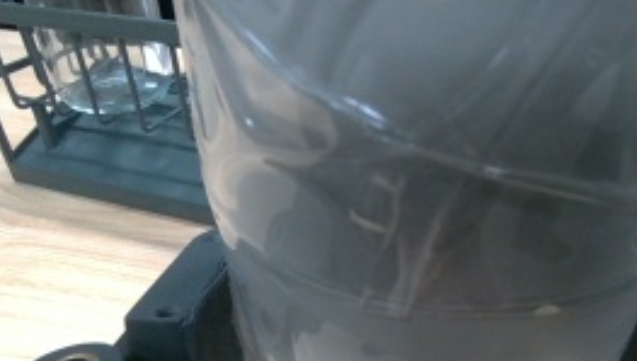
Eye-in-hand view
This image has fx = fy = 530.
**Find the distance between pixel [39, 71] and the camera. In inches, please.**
about 11.5 inches

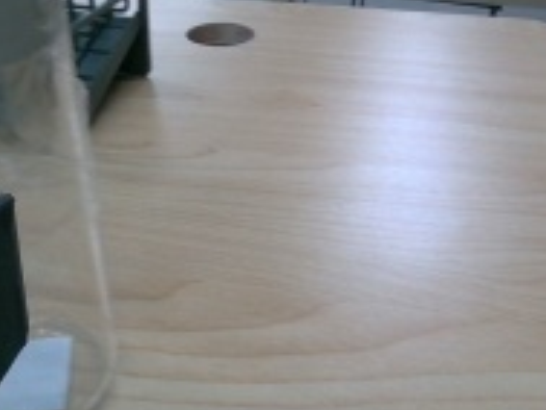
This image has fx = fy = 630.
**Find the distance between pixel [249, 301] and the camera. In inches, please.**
about 9.1 inches

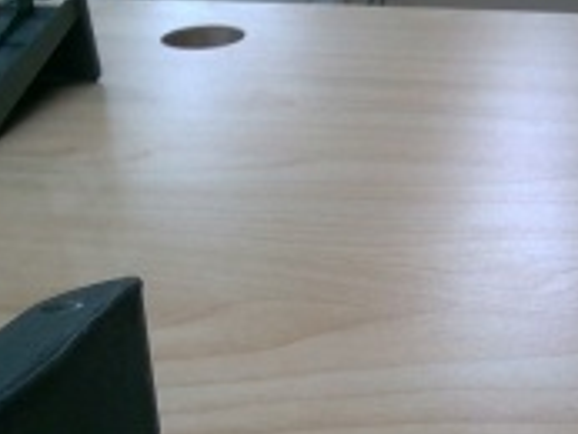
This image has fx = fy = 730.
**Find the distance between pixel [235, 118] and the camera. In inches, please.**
about 13.8 inches

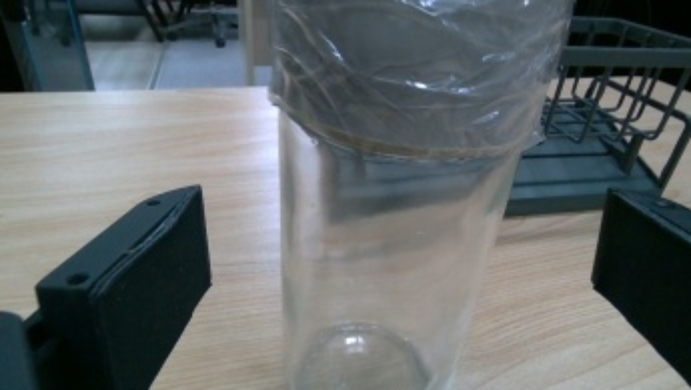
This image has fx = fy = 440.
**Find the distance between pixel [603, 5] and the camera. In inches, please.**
about 49.9 inches

